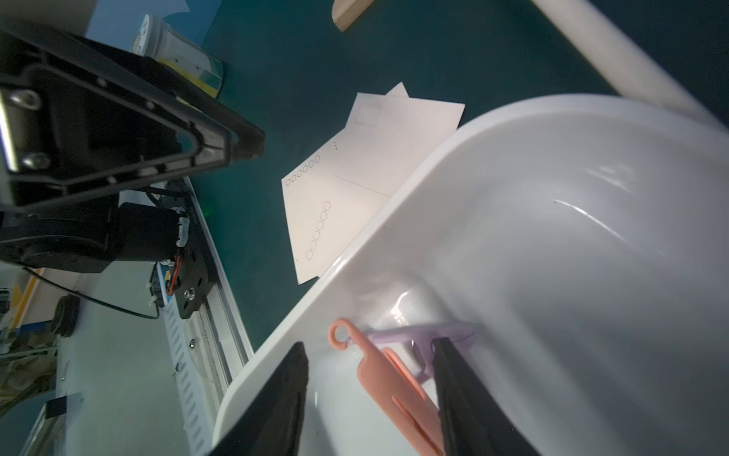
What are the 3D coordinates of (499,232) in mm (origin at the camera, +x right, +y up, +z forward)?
(74, -10, 140)

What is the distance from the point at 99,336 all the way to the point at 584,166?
0.690 metres

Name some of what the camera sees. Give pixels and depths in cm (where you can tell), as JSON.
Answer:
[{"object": "salmon peg", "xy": [388, 379]}, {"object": "lilac peg", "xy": [398, 335], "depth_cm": 14.3}]

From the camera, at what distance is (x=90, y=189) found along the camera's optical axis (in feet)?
0.348

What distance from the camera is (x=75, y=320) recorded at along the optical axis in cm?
53.8

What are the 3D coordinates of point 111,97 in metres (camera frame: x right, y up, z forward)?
(-0.098, 0.042, 0.098)

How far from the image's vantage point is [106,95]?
0.097m

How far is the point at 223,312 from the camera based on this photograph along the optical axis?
0.883 ft

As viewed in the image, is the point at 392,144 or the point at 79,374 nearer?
the point at 392,144

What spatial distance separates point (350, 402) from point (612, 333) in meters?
0.149

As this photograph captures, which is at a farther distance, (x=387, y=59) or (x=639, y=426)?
(x=387, y=59)

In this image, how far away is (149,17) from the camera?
0.963 feet

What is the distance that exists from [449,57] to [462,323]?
0.164m

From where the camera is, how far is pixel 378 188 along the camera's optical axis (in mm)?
192

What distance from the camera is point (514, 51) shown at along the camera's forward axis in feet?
0.513

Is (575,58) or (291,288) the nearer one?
(575,58)

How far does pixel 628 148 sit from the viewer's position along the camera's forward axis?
0.089m

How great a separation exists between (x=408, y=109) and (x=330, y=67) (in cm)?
10.6
